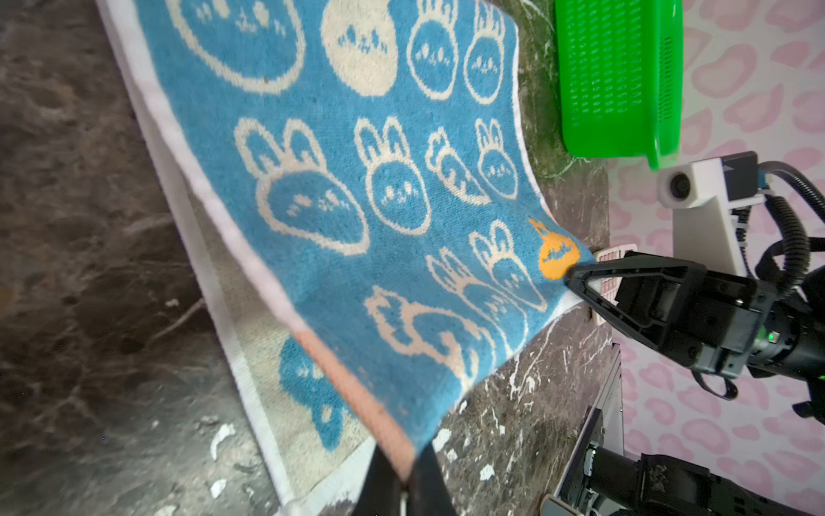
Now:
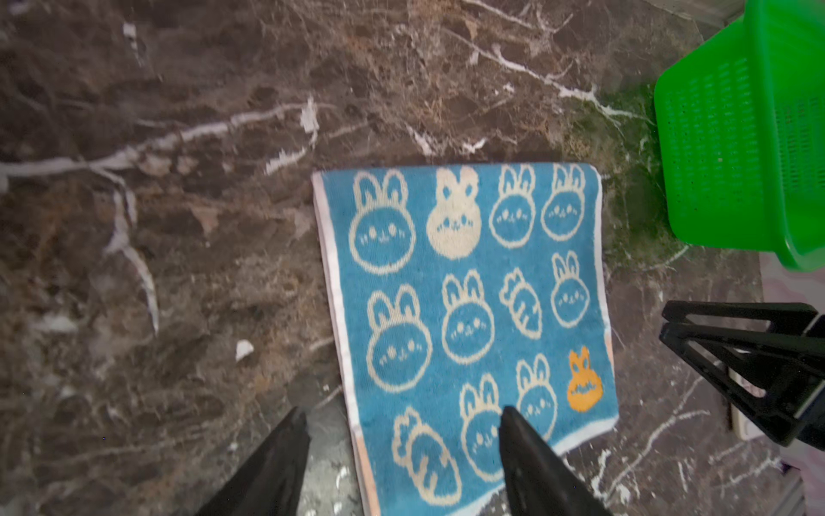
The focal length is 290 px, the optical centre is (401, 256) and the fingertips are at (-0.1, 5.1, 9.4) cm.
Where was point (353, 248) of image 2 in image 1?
[181, 22]
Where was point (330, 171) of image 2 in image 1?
out of view
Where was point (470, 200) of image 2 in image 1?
[383, 6]
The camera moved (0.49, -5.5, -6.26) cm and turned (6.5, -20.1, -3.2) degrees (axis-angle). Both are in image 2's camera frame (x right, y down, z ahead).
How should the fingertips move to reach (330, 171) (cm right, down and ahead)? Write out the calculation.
Match in image 1: out of view, so can't triangulate
Estimated depth ≈ 18.5 cm
Right of the camera ≈ -4.5 cm
Down from the camera ≈ -5.1 cm
Offset = (right, down, depth) − fingertips = (-4.5, -5.1, 18.5) − (-0.1, 5.1, 9.4) = (-4.4, -10.2, 9.1) cm
Would closing now pinch that exact spot? no
